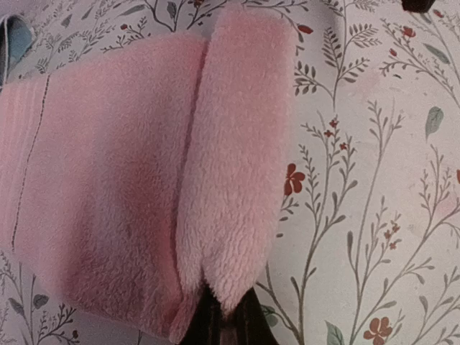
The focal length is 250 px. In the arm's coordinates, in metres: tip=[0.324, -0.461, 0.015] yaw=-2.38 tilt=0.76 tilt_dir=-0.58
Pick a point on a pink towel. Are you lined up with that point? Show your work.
Pink towel: at (142, 165)
Spot straight below the gripper: (228, 293)
Gap right in the image ≈ -0.040 m
Gap up in the image ≈ 0.056 m
Image right, in the arm's axes = (cos(yaw), sin(yaw)) = (cos(-2.38), sin(-2.38)) = (-0.724, -0.690)
Image up, in the arm's axes = (-sin(yaw), cos(yaw)) = (0.690, -0.724)
Move = gap right × image right + gap up × image up = -0.040 × (-0.724, -0.690) + 0.056 × (0.690, -0.724) = (0.068, -0.013) m
Target = tip + move = (0.324, -0.461) + (0.068, -0.013) = (0.392, -0.474) m
Distance to move = √(0.068² + (-0.013)²) = 0.069 m
Lined up (within 0.02 m)? 0.069 ≥ 0.02, so no
